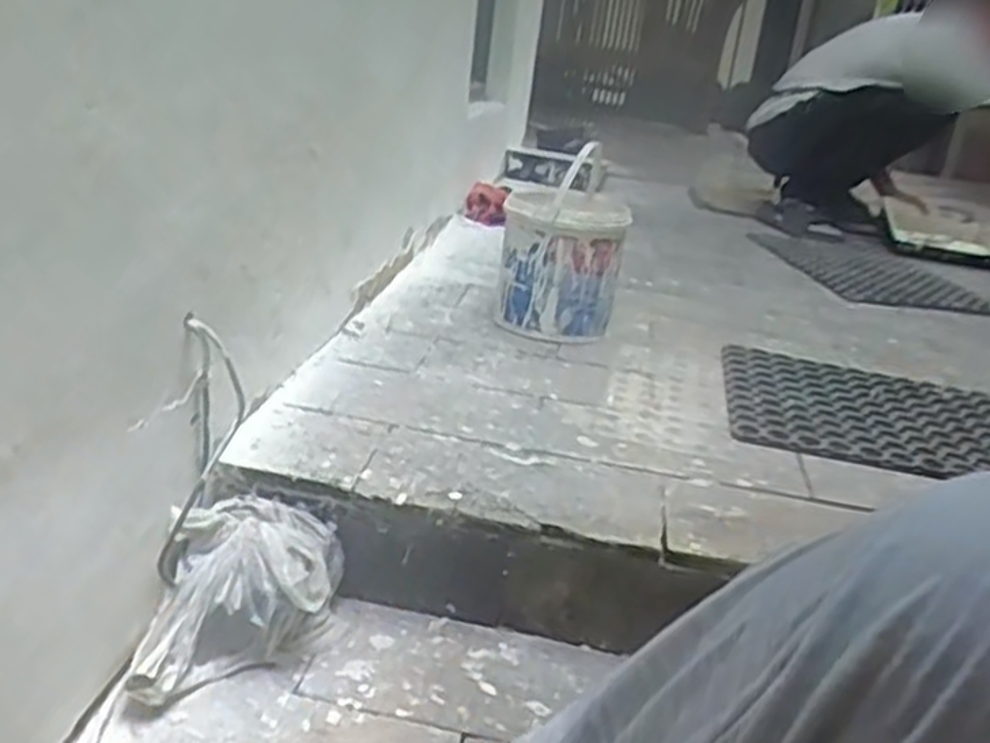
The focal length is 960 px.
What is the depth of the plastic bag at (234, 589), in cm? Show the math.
Opposite edges: (240, 496), (160, 707)
Real size ≈ 20.0 cm
Apparent size = √((240 − 160)² + (707 − 496)²) = 226 px
Depth = focal length × real size ÷ apparent size = 960 × 20.0 ÷ 226 = 85.0 cm
